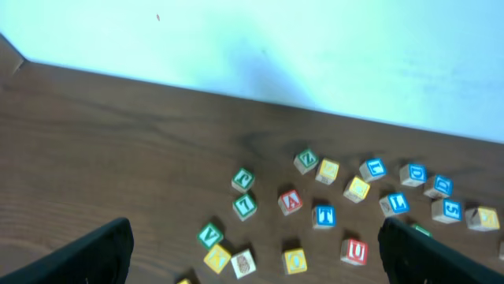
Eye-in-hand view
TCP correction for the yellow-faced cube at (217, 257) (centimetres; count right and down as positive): (-5, 25)
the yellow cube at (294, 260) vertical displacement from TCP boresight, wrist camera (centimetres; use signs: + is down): 26
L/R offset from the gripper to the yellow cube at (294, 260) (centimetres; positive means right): 6
